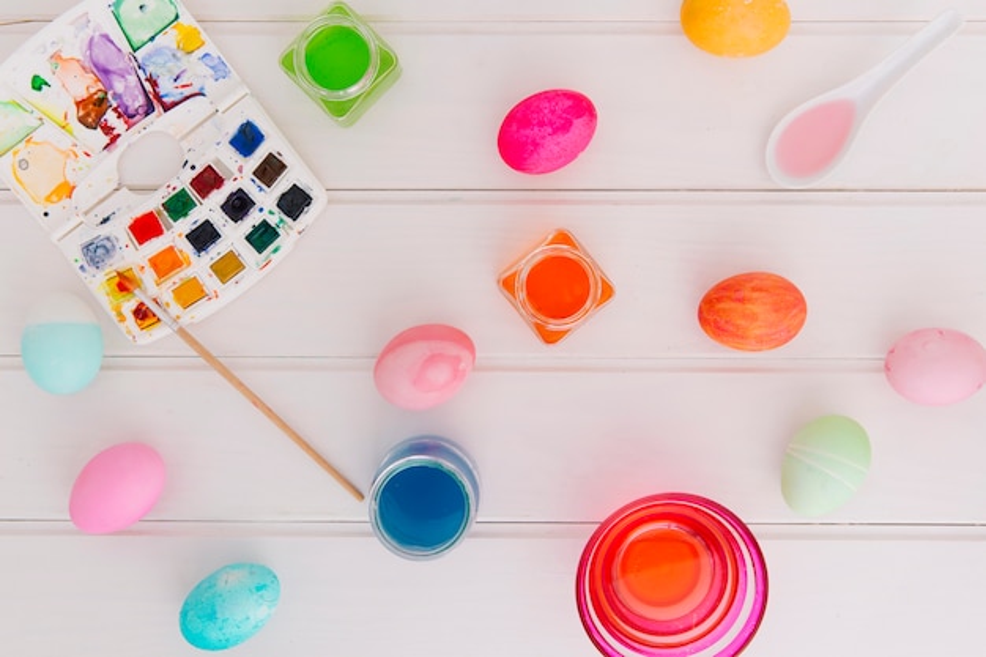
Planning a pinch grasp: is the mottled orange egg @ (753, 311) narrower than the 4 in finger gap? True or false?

true

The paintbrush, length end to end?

7.0 in

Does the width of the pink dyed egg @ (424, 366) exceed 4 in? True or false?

false

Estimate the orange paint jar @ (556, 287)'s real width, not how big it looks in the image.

1.9 in

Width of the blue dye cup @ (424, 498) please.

2.2 in

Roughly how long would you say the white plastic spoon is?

5.2 in

